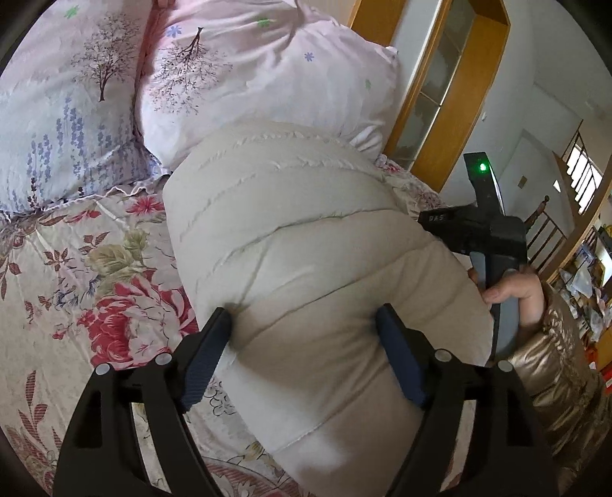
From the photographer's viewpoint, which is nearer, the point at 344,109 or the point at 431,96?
the point at 344,109

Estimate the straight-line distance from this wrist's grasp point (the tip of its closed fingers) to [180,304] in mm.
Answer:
111

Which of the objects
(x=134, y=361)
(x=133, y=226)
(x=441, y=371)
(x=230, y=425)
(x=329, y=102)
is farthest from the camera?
(x=329, y=102)

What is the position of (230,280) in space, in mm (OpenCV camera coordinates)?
(-37, 16, 113)

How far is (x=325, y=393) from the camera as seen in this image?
78 mm

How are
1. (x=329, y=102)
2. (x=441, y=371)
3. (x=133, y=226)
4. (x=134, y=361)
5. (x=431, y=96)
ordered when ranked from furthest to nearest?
(x=431, y=96) > (x=329, y=102) > (x=133, y=226) > (x=134, y=361) > (x=441, y=371)

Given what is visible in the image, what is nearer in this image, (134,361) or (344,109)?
(134,361)

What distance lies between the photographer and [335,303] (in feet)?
0.330

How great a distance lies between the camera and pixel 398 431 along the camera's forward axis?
6.3 centimetres

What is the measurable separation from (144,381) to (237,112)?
31.2 cm

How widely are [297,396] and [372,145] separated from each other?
50.5 centimetres

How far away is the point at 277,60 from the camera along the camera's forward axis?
265 millimetres

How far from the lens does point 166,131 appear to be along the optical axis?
238 millimetres

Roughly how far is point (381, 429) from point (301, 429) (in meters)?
0.031

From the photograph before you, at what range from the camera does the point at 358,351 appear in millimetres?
91

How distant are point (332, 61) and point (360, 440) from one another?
446 mm

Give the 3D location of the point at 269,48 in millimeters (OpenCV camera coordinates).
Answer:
(-53, -298, 254)

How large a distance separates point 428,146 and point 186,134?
1.575m

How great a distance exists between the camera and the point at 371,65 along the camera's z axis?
1.111 ft

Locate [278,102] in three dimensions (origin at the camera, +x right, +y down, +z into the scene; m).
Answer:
(-0.037, -0.208, 0.289)

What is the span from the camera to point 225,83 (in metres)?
0.242

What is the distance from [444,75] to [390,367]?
1.698 meters

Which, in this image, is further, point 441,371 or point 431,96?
point 431,96

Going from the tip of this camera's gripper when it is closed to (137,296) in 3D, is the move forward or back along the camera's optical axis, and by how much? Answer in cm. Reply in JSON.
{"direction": "forward", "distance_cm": 3.0}

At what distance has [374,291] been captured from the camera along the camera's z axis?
10.7 cm

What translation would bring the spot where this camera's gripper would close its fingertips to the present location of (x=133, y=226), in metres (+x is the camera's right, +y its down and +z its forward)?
(-0.189, -0.058, 0.079)

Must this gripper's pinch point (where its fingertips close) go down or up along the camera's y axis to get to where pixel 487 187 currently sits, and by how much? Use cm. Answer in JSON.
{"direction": "up", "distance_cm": 9.3}
